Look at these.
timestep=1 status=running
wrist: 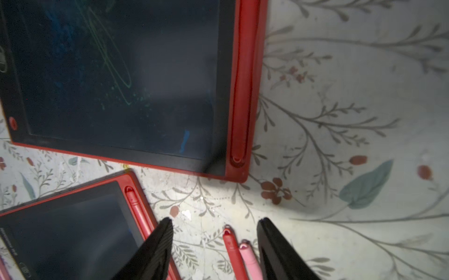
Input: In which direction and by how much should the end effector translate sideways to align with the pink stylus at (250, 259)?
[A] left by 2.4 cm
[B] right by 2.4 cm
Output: [B] right by 2.4 cm
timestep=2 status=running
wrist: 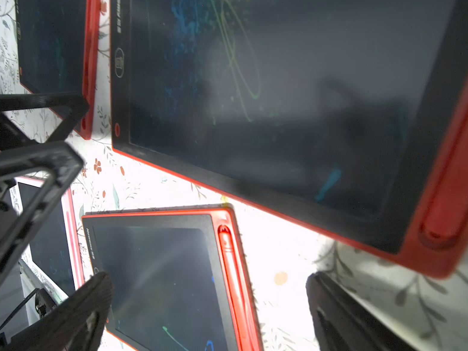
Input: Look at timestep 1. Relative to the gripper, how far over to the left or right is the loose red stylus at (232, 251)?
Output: right by 1.0 cm
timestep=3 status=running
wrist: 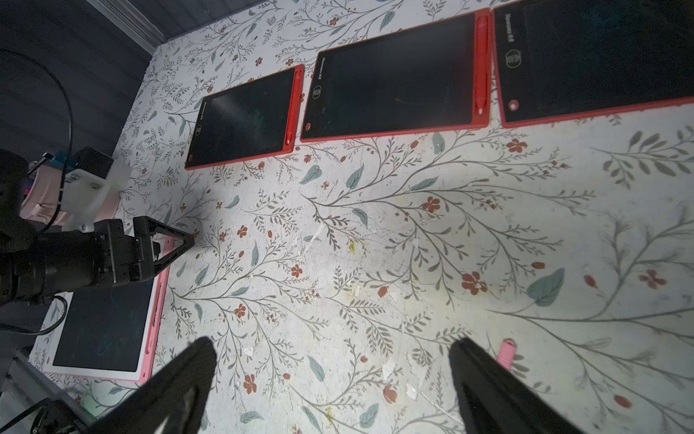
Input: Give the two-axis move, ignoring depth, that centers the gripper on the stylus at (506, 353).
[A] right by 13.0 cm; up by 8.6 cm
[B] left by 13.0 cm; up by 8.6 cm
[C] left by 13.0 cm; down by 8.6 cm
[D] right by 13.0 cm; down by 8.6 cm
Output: [D] right by 13.0 cm; down by 8.6 cm
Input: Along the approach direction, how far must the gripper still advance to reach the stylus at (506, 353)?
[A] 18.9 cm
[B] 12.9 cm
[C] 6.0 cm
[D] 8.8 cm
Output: [C] 6.0 cm
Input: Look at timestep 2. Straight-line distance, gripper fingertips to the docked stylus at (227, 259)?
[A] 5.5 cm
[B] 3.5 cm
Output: [B] 3.5 cm
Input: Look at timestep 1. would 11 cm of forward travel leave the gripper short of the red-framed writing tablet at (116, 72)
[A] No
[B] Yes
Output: [A] No
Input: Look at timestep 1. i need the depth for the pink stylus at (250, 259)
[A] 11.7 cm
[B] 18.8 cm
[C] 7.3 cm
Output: [A] 11.7 cm
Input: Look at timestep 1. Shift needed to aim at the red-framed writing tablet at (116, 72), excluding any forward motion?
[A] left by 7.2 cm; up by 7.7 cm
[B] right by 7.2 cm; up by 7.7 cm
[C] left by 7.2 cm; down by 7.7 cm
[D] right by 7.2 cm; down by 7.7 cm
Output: [A] left by 7.2 cm; up by 7.7 cm
